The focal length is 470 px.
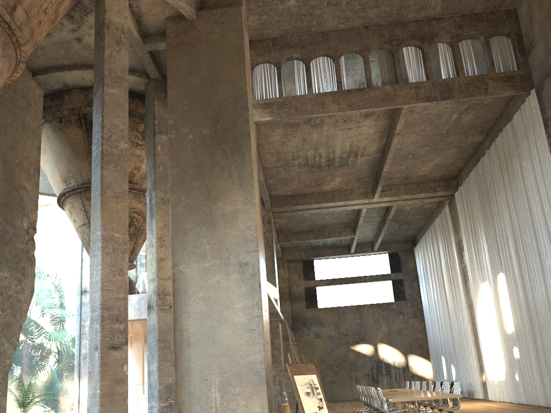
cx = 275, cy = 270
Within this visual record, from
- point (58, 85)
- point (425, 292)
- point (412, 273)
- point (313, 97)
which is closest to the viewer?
point (58, 85)

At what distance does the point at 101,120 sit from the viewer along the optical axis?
550 cm

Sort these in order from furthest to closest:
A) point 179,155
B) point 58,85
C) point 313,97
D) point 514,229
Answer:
point 514,229, point 313,97, point 58,85, point 179,155

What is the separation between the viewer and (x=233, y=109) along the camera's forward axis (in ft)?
20.5

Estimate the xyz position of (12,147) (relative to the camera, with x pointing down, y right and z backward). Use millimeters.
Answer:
(-1784, -3816, -6866)

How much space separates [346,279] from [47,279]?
1214 inches

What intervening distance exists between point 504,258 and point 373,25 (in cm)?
860

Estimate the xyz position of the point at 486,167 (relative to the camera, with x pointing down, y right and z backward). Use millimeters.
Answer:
(-3638, 7462, -16707)

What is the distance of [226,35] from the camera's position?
6.50m

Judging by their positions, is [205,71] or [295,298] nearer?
[205,71]

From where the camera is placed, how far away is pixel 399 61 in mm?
13864

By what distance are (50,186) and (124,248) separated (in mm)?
6204

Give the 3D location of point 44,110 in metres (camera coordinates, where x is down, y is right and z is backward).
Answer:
(-2.73, -3.95, -8.08)

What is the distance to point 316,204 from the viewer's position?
2080cm

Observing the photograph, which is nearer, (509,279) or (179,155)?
(179,155)

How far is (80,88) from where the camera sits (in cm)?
787

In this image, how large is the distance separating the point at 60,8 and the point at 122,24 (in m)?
0.80

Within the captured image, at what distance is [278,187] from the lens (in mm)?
20102

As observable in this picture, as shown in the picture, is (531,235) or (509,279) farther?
(509,279)

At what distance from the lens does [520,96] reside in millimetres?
14136

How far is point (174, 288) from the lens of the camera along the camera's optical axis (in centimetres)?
576

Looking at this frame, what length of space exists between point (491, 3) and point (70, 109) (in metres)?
12.4

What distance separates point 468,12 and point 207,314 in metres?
13.3
